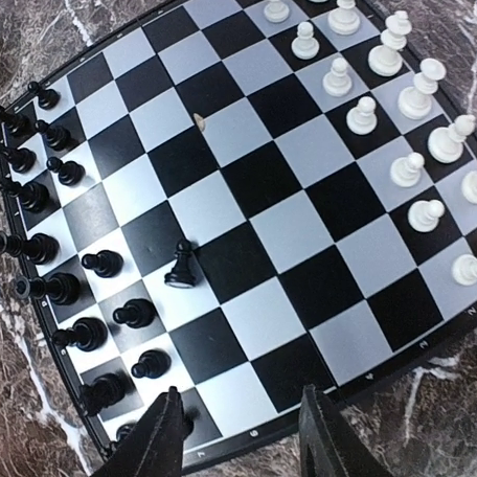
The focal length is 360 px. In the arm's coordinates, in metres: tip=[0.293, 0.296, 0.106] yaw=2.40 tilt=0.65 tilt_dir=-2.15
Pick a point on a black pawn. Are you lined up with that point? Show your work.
Black pawn: at (181, 278)
Where the gripper would land if lowered vertically: (262, 362)
Gap right in the picture ≈ -0.039 m
Gap up in the picture ≈ 0.042 m
Picture right, in the arm's axes = (cos(yaw), sin(yaw)) = (cos(2.40), sin(2.40)) = (-0.737, 0.675)
Picture up, in the arm's axes = (-sin(yaw), cos(yaw)) = (-0.675, -0.737)
Move = gap right · picture right + gap up · picture up = -0.039 · (-0.737, 0.675) + 0.042 · (-0.675, -0.737) = (0.000, -0.057) m
New position = tip + move = (0.293, 0.296) + (0.000, -0.057) = (0.293, 0.239) m
Distance to move = √(0.000² + (-0.057)²) = 0.057 m
Lined up (within 0.02 m)? 0.057 ≥ 0.02, so no
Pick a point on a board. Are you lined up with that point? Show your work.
Board: at (213, 142)
Where the gripper would land if lowered vertically: (262, 362)
Gap right in the picture ≈ -0.025 m
Gap up in the picture ≈ 0.114 m
Picture right, in the arm's axes = (cos(yaw), sin(yaw)) = (cos(2.40), sin(2.40)) = (-0.737, 0.675)
Picture up, in the arm's axes = (-sin(yaw), cos(yaw)) = (-0.675, -0.737)
Move = gap right · picture right + gap up · picture up = -0.025 · (-0.737, 0.675) + 0.114 · (-0.675, -0.737) = (-0.059, -0.101) m
New position = tip + move = (0.293, 0.296) + (-0.059, -0.101) = (0.234, 0.195) m
Distance to move = √((-0.059)² + (-0.101)²) = 0.117 m
Lined up (within 0.02 m)? 0.117 ≥ 0.02, so no
